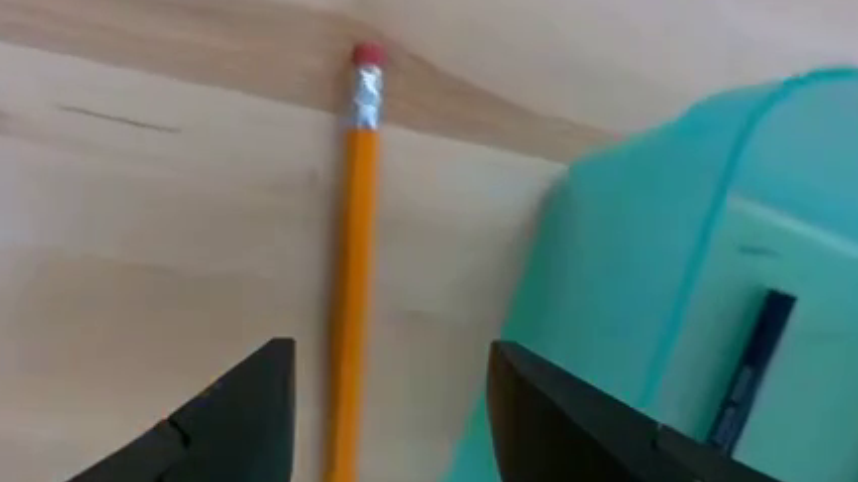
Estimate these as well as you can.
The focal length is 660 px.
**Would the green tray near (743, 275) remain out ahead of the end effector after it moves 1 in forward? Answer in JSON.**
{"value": true}

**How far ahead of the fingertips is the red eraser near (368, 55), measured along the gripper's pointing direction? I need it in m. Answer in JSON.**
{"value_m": 0.063}

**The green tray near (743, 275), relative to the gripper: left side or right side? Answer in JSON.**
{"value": "right"}

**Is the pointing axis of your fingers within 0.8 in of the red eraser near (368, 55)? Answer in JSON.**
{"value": false}

